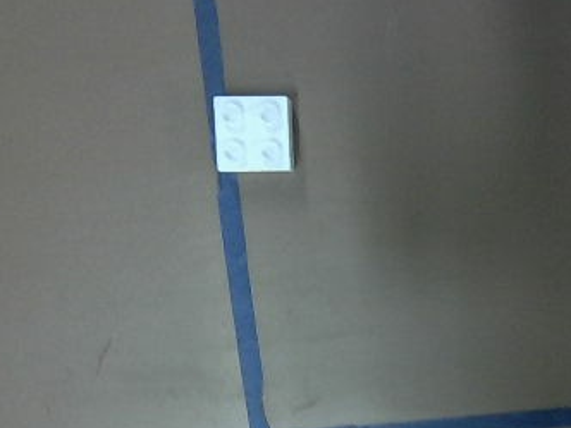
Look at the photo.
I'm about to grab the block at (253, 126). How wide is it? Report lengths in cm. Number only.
3.3

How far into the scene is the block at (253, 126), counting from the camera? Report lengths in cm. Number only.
34.5

